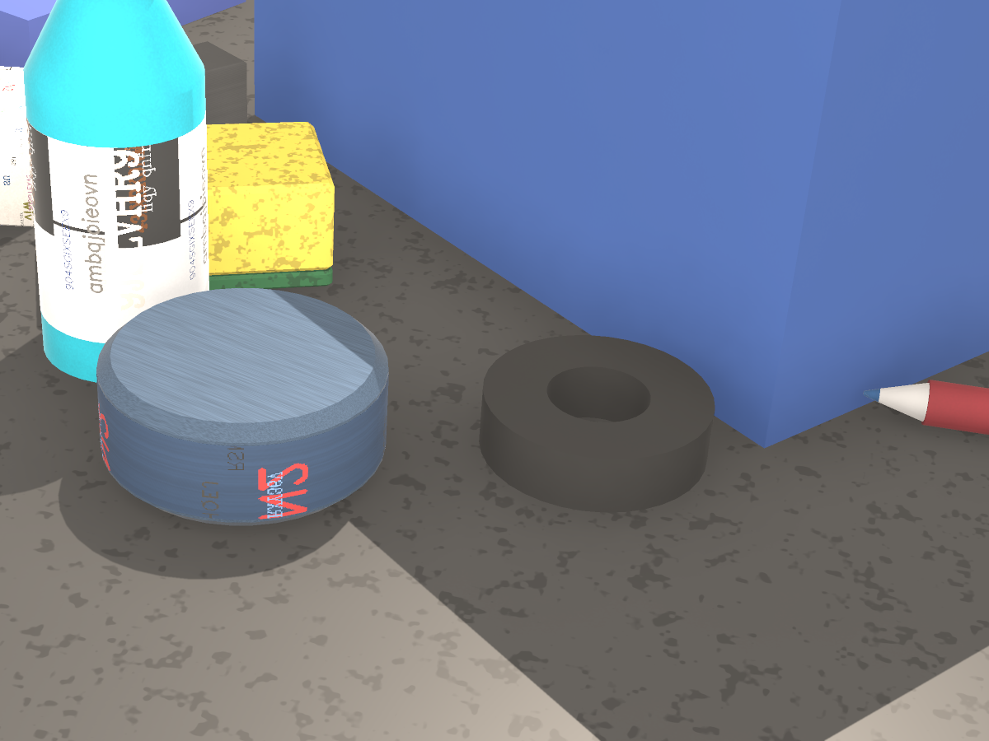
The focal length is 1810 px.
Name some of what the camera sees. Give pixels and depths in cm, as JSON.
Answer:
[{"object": "can", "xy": [242, 406], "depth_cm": 50.4}]

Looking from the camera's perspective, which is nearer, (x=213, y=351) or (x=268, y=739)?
(x=268, y=739)

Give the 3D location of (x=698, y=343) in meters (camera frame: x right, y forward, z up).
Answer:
(0.065, 0.579, 0.009)

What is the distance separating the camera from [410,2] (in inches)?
25.62

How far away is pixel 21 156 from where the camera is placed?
0.650m

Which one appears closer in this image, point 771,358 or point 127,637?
point 127,637

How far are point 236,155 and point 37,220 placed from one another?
0.095m

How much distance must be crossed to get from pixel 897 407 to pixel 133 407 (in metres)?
0.243

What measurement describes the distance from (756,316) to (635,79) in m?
0.084

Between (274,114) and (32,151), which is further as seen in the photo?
(274,114)

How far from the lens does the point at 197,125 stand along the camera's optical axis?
0.550 metres

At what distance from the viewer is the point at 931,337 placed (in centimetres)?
60.2

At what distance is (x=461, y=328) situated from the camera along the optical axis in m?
0.620

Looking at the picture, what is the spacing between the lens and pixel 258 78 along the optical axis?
2.466ft

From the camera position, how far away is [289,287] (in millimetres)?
636

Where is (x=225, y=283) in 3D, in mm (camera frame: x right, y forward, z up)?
(-94, 629, 30)

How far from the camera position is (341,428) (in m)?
0.509

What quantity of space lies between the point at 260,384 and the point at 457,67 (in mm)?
176
